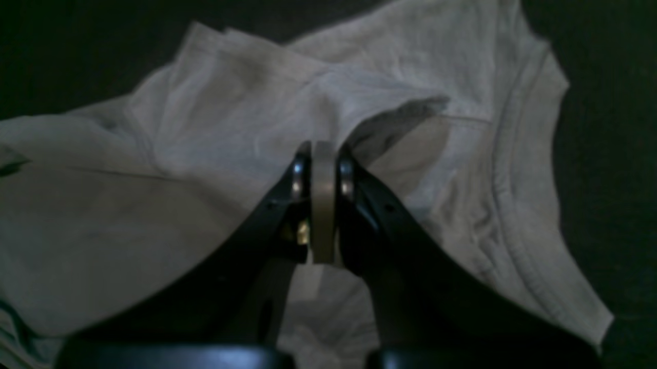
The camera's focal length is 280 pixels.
> is the point at 441,194 behind the point at 410,226 depth-wise
Write 1 for yes and 0 for no.
1
> Tell which is farther away: the point at 468,55 or the point at 157,50.
point at 157,50
> What depth does the camera see the point at 233,129 at, in mm? Number only.
174
> How much distance lies between the point at 441,194 and the point at 157,50, point to point, in mm? Number only.
212
> How far does the camera sit from the point at 630,348, in mm? Number only.
163
> Could you work out the distance between the point at 630,348 and the point at 468,55, in mm? Number only.
198
> the camera and the point at 301,75 less than 100 millimetres apart? Write 1 for yes and 0 for no.
0
> Report the point-to-point distance between the point at 301,75 and the point at 233,129. Report lengths in mm. Number only.
53
